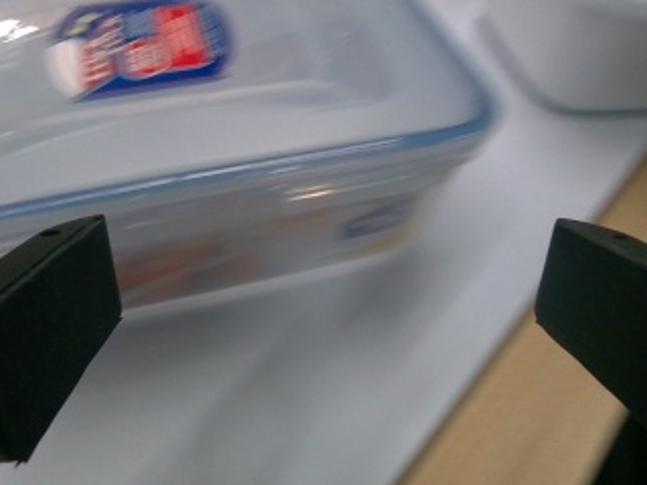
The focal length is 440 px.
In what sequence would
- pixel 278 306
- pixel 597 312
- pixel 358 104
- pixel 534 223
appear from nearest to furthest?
pixel 597 312 < pixel 278 306 < pixel 534 223 < pixel 358 104

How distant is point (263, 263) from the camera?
0.507ft

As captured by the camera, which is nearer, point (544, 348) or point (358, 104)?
point (544, 348)

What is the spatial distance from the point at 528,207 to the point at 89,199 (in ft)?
0.575

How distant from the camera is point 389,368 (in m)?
0.152

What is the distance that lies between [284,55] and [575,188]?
0.536ft

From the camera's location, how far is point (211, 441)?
135 mm

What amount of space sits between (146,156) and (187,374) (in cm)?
10.5

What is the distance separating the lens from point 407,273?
0.174 m

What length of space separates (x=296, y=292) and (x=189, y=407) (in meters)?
0.055

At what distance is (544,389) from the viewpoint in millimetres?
171

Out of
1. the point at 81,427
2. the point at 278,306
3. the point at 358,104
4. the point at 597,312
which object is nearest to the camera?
the point at 597,312

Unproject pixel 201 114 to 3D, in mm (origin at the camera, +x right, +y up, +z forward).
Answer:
(-61, 64, 215)

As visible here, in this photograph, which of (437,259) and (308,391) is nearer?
(308,391)

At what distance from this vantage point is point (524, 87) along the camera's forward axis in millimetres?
244

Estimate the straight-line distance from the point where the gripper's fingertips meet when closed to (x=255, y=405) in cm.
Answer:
7.0

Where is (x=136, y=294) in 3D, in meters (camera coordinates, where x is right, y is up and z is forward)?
(-0.064, -0.018, 0.147)

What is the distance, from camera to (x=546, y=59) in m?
0.242

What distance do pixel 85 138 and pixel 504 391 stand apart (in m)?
0.209

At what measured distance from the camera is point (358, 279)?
0.171m

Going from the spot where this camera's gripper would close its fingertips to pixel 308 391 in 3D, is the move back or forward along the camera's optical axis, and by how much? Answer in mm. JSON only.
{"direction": "forward", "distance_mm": 38}

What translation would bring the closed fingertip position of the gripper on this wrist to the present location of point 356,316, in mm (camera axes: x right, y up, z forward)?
(14, -32, 55)

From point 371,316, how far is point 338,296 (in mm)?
14

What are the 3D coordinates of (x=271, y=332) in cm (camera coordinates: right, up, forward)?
(-1.9, -3.2, 15.6)

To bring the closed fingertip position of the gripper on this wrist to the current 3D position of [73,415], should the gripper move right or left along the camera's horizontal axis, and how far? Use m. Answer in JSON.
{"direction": "left", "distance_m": 0.078}

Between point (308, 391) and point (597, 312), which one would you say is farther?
point (308, 391)

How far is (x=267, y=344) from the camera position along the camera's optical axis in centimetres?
15.4
